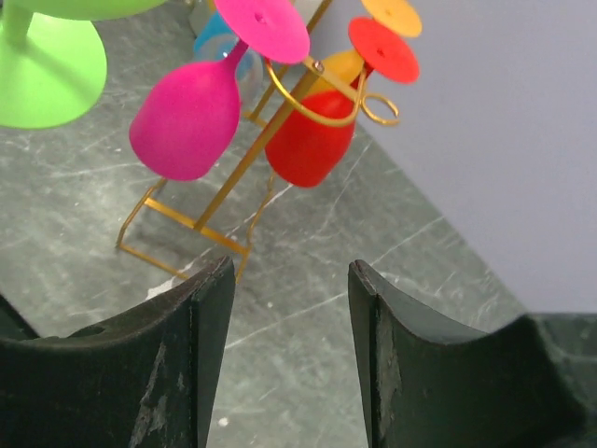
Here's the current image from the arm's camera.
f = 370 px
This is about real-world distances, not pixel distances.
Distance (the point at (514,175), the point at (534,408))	30.4 inches
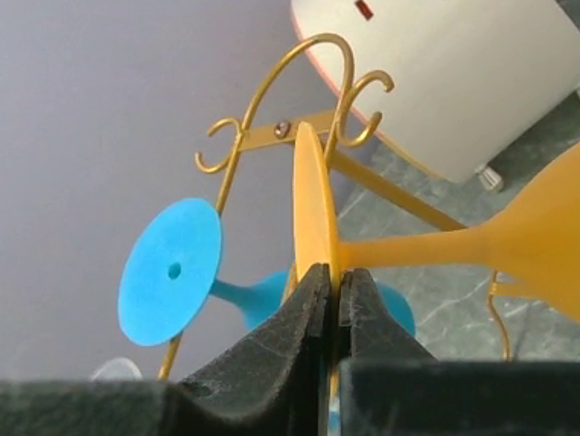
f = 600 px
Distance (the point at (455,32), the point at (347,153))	15.2 inches
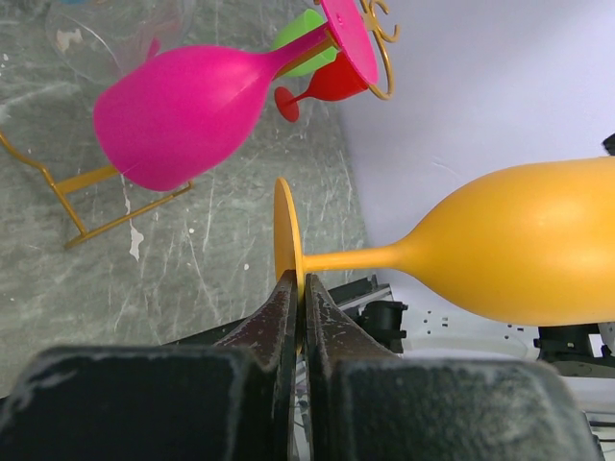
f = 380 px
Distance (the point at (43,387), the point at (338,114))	38.3 inches
